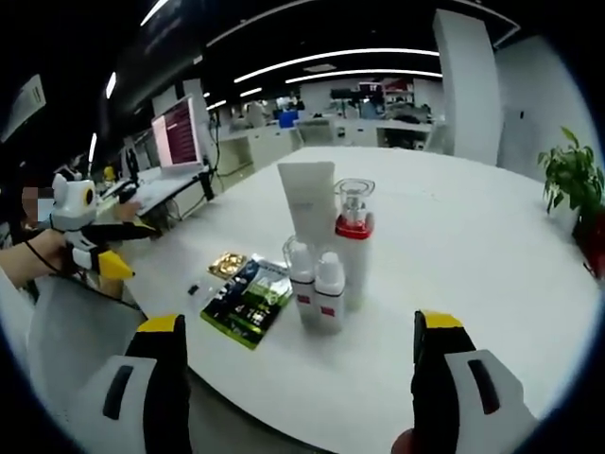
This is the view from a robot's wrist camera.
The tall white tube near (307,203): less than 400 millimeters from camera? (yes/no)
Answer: yes
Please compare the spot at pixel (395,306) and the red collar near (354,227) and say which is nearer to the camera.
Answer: Should be the red collar near (354,227).
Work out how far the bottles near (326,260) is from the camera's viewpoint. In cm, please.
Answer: It's about 17.7 centimeters away.
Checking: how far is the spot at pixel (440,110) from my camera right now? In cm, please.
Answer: Somewhere near 357.6 centimeters.
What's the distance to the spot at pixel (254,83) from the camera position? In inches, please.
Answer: It's 177.1 inches away.
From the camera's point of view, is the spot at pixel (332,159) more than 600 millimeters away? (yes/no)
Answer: yes
